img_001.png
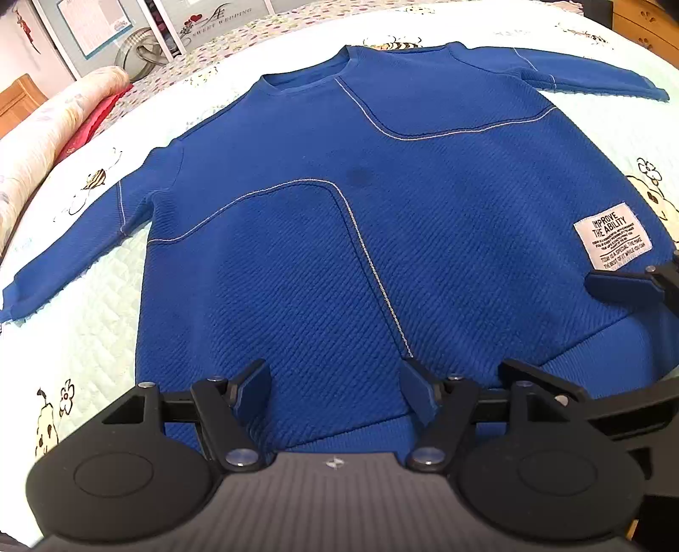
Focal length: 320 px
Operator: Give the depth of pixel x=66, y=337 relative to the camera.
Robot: 24.2 centimetres
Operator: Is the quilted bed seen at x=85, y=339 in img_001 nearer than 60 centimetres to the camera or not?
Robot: yes
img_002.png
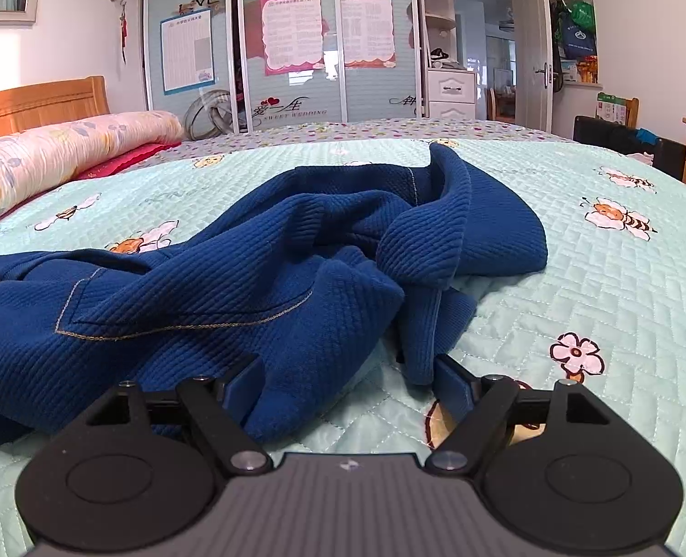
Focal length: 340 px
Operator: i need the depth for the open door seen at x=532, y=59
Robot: 209.5 centimetres
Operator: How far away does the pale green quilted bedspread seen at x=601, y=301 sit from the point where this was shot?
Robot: 17.3 centimetres
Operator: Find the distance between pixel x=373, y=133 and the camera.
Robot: 97.8 centimetres
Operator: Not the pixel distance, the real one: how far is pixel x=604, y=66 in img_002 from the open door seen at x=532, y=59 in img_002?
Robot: 69.0 centimetres
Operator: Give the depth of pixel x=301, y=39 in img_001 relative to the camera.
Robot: 56.6 centimetres
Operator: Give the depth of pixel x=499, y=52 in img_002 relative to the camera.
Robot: 380.1 centimetres
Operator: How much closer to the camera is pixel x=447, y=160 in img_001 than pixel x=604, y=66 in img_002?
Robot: 133.0 centimetres
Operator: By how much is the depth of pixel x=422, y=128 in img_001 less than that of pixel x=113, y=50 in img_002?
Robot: 122.8 centimetres
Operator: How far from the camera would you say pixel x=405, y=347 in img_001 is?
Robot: 15.8 centimetres
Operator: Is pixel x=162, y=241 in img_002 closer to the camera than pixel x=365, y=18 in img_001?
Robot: yes
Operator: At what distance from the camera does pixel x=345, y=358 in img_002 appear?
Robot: 11.3 centimetres
